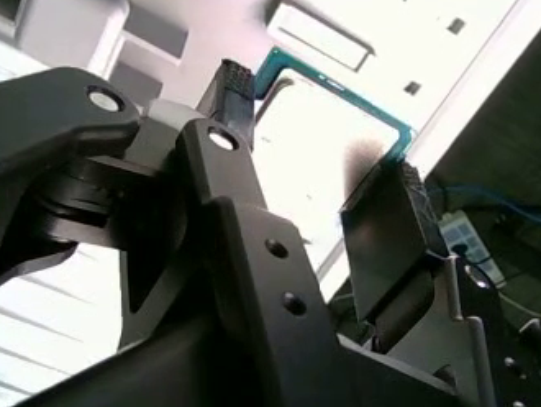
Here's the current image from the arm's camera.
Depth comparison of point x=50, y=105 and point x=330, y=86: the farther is point x=330, y=86.
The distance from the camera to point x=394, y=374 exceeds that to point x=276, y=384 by 2.3 centimetres.
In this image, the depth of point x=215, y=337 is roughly 8.2 centimetres.
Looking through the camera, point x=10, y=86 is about 10.1 centimetres away.
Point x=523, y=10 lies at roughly 35.4 centimetres from the camera.
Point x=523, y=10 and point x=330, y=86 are 25.2 centimetres apart.
